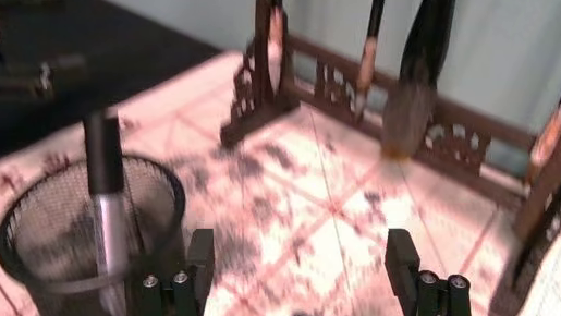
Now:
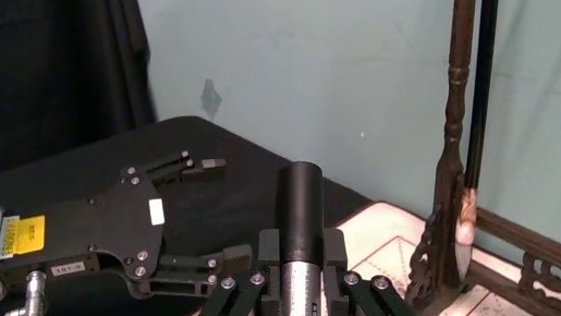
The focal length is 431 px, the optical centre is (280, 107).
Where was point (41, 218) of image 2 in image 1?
out of view
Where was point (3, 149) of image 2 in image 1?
out of view
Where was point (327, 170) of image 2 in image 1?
[190, 28]
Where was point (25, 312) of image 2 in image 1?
out of view
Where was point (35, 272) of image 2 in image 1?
out of view
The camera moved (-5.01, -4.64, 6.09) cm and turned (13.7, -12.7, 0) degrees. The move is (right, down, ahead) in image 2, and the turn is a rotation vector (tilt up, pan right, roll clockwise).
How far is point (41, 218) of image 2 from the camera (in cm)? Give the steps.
Match in image 1: out of view, so can't triangulate
Depth ~ 27.2 cm
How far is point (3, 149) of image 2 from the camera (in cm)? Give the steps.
Match in image 1: out of view, so can't triangulate
Depth ~ 81.5 cm
